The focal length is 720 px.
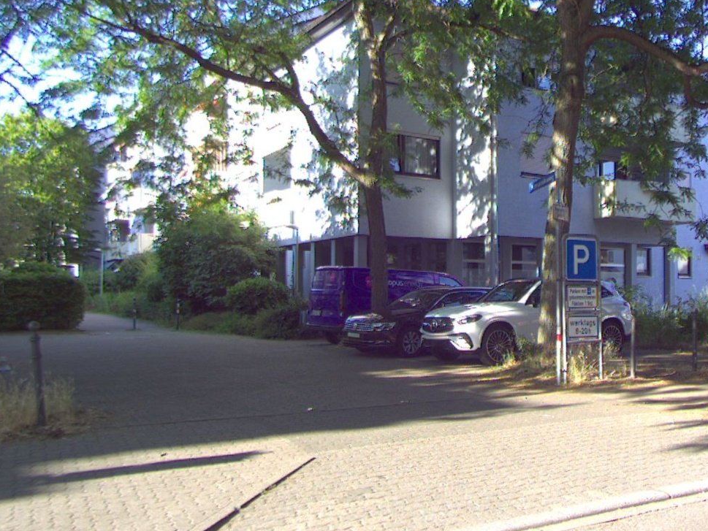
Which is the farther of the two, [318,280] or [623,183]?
[623,183]

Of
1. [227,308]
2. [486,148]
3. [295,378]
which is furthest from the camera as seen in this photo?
[227,308]

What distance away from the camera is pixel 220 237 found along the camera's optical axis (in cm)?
2635

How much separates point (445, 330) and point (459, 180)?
11049mm

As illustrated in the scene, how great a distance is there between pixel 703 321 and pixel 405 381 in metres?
9.20

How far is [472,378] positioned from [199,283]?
20791 mm

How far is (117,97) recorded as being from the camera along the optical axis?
21.5m

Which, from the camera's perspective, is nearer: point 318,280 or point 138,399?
point 138,399

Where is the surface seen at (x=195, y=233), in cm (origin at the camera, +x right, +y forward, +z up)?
(-554, 2635, 109)

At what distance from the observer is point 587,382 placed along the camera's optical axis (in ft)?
33.2

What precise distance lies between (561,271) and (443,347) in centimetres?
418

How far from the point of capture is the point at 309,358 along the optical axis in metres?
14.0

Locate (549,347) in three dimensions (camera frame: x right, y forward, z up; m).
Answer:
(3.33, 11.96, -1.34)

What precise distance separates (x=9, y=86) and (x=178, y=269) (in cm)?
1197

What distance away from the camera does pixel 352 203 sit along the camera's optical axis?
66.5 ft

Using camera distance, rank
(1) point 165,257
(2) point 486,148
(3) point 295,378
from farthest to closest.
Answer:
(1) point 165,257, (2) point 486,148, (3) point 295,378

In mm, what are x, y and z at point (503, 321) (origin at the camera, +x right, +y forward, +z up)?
(2780, 13085, -986)

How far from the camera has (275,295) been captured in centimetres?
2420

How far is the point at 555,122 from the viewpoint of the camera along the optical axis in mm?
11994

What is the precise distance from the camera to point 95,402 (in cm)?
918

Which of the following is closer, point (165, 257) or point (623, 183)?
point (623, 183)

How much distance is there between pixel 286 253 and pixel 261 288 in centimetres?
874

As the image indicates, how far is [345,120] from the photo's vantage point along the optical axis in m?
22.6
